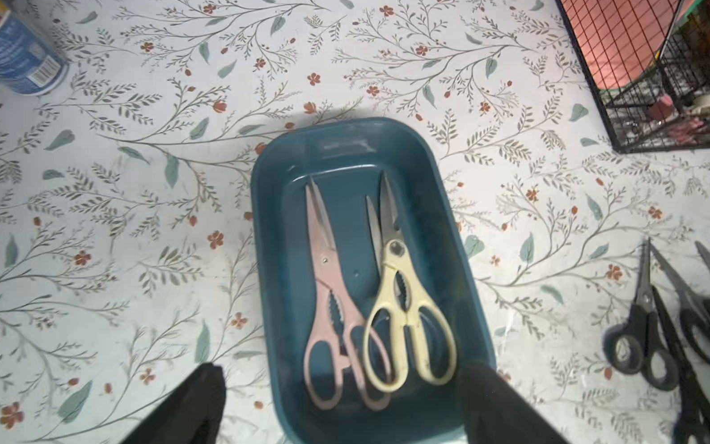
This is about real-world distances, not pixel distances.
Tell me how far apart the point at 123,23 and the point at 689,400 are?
72.1 centimetres

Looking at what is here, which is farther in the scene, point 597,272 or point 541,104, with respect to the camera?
point 541,104

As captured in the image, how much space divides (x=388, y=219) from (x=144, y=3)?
416 millimetres

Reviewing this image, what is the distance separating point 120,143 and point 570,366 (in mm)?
507

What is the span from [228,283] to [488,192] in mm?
290

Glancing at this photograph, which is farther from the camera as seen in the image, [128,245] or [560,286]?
[560,286]

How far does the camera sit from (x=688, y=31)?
41.5 cm

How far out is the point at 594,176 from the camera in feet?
1.182

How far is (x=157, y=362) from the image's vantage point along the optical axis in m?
0.266

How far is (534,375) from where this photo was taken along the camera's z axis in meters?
0.296

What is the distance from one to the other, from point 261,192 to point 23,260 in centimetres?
24.7

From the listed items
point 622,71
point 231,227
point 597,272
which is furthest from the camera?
point 622,71

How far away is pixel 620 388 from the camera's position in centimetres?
30.0

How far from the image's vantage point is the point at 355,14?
1.293 ft

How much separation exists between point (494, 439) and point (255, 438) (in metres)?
0.246

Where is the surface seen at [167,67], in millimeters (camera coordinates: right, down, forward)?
(-230, -178, 346)

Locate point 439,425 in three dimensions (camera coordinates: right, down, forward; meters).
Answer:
(0.060, 0.136, 0.227)

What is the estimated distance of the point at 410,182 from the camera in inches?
12.41

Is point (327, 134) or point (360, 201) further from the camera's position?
point (360, 201)

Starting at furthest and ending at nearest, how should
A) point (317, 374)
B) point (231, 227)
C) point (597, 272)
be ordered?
point (597, 272)
point (231, 227)
point (317, 374)

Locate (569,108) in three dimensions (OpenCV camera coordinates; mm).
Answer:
(266, -134, 383)

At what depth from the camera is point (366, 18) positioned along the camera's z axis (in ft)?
1.292

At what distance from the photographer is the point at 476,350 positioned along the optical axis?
0.249 metres
